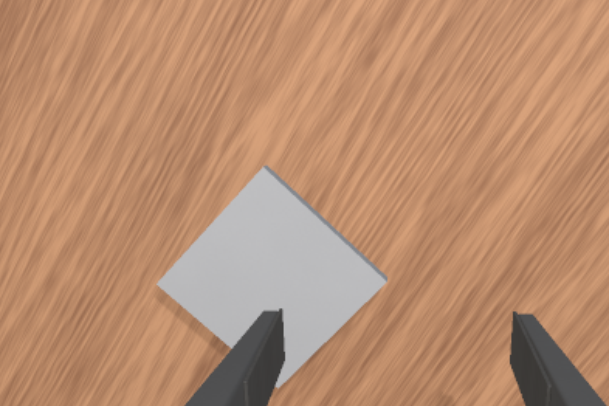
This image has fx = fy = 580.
Operator: For the tile, give the up-or-down offset from the gripper's boresight in the wrist image. In metres, please. Number only. Count down as positive.
Robot: -0.009
Operator: Suppose you drive the end effector forward by 0.01 metres. Would you still come up short of the tile? Write 1 for yes and 0 for no.
Robot: 1
Operator: For the next grasp on the tile, shift left or shift right?
Robot: left
Operator: The surface at <202, 113> is on the left or the right of the end effector?
Robot: left
Operator: Is 0.045 metres more than the distance from the fingertips to the surface at <262, 30>? Write 1 for yes and 0 for no.
Robot: 0
Operator: Identify whether the end effector should move up or down in the wrist image to point at the surface at <202, 113>.
Robot: up
Operator: how far forward must the claw go to be level with the surface at <202, 113>
In metres, please. Number only.
Robot: 0.034
